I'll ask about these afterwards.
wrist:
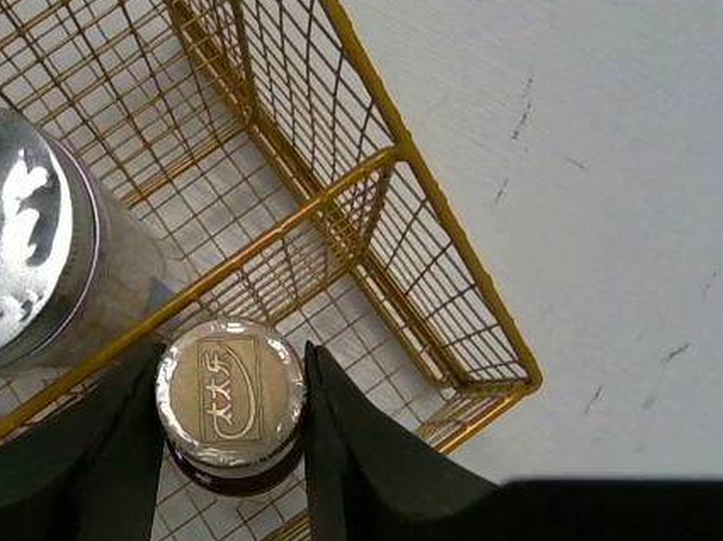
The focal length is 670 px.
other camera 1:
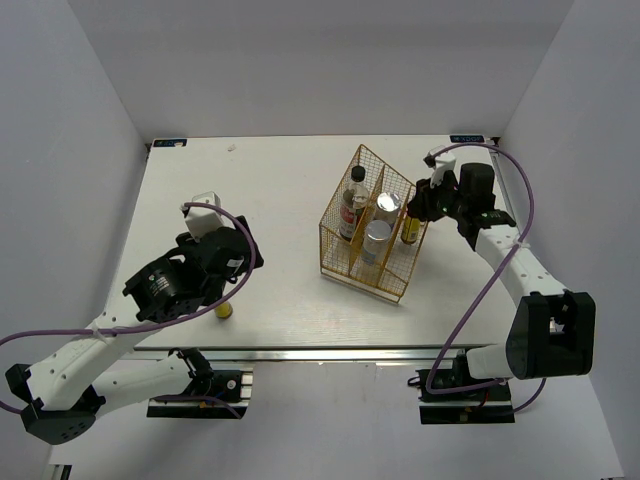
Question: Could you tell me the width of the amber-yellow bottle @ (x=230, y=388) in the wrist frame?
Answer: 26 mm.

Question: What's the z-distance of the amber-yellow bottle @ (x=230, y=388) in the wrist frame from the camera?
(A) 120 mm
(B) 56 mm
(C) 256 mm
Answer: (A) 120 mm

